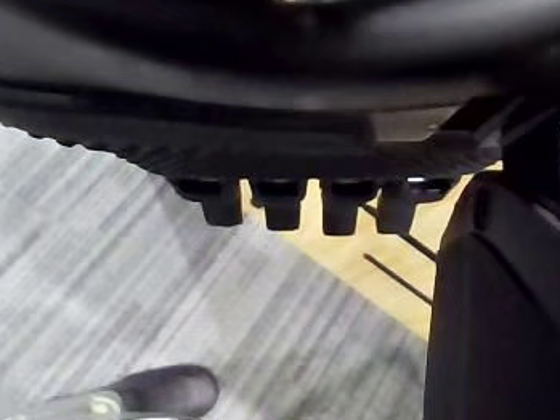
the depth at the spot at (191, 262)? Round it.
Maybe 59cm.
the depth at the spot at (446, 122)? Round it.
I'd say 6cm.
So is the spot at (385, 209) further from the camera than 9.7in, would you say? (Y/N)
N
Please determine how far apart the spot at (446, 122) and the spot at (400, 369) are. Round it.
It's about 60cm.
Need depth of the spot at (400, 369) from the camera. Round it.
I'd estimate 60cm.
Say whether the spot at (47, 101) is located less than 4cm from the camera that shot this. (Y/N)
N
